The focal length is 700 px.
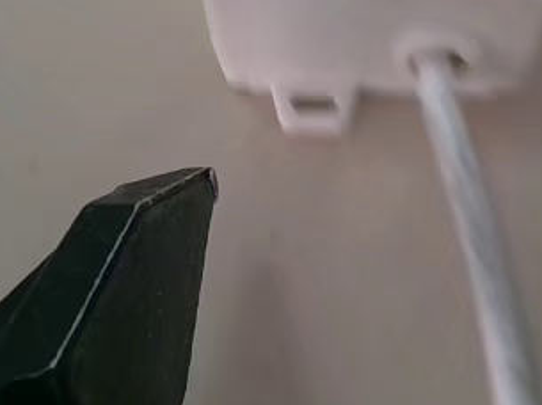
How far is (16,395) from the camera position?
63 mm

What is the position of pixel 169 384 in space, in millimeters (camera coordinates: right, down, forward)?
(-11, 21, 87)

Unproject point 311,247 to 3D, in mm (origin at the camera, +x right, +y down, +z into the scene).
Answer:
(8, 8, 135)

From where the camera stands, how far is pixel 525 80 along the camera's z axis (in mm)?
128

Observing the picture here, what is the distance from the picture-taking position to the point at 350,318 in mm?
127

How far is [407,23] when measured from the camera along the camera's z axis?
119mm

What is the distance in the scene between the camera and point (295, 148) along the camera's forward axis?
14.3 cm

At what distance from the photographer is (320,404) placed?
0.12 metres

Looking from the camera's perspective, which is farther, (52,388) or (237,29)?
(237,29)

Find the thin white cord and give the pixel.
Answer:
(482, 249)

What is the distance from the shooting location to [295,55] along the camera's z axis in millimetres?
128

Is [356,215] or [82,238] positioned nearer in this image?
[82,238]

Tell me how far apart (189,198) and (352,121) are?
0.06 meters

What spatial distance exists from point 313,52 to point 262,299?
46 mm

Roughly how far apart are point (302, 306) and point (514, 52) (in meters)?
0.06

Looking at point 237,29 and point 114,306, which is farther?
point 237,29

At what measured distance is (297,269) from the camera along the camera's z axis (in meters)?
0.13

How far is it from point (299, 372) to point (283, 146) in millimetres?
45
